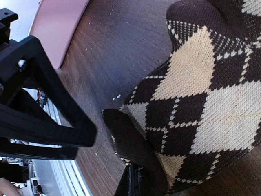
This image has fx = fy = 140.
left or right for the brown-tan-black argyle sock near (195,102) right
